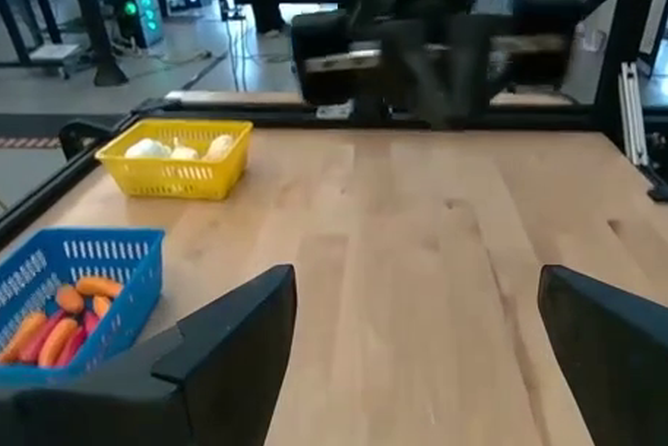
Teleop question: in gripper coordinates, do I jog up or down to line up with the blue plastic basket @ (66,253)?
down
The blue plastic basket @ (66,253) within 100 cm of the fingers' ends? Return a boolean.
true
